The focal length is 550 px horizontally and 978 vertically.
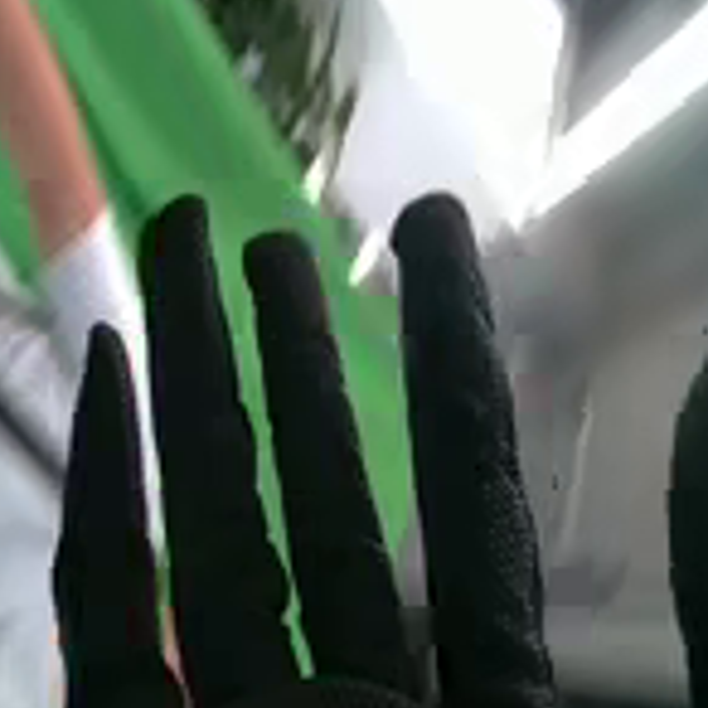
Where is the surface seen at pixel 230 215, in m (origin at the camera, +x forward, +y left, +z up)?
(1.324, 0.301, 0.187)

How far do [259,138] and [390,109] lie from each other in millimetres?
1402

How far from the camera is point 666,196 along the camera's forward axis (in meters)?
2.849

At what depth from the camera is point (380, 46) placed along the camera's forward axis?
2.541 m

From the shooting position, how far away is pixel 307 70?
2.561 meters

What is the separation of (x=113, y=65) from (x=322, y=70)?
1.405m

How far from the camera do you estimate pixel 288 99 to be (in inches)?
102.48

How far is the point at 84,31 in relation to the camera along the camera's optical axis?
128.0 centimetres

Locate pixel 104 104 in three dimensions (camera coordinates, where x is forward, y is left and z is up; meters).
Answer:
(1.250, 0.578, 0.324)

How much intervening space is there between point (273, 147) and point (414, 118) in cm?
142.2

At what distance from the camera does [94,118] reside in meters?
1.238

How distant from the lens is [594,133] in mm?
2587

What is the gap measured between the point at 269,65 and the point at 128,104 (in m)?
1.340

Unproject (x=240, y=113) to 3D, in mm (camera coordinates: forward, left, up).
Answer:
(1359, 283, 332)

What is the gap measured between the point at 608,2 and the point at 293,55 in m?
1.976

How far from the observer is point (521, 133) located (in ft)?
9.201

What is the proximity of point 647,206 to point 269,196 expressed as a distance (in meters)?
2.331

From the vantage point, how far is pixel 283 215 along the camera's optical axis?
4.538ft
